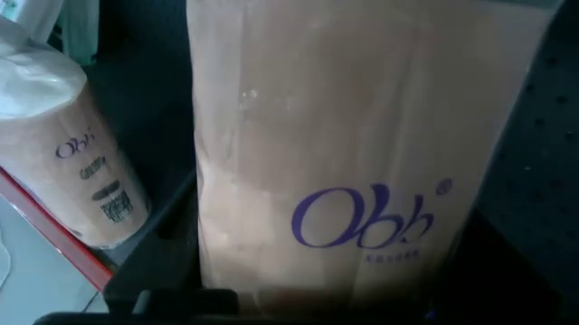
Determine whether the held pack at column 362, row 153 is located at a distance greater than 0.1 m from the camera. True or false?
False.

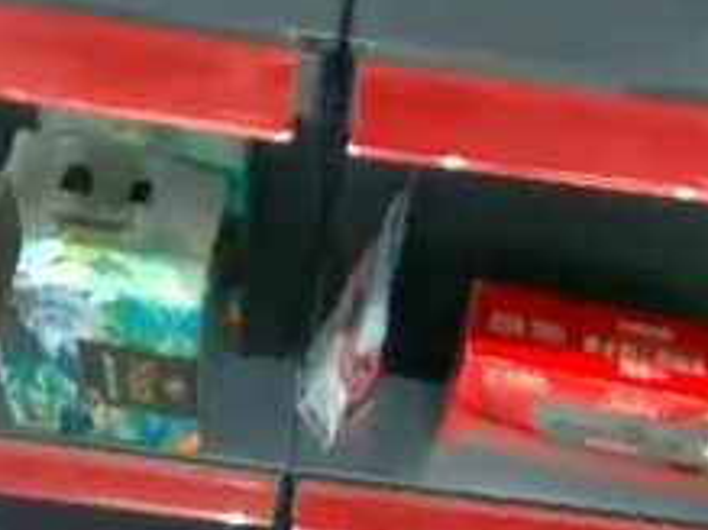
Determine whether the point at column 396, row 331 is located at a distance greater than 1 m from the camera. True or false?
False.

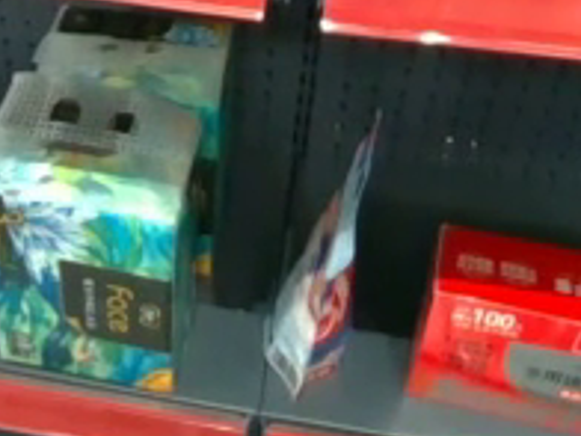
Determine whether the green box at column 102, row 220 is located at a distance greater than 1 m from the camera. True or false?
False.

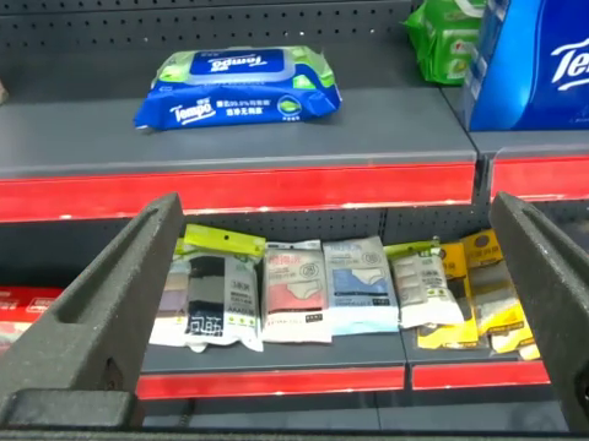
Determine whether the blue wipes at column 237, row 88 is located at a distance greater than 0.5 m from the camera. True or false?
False.

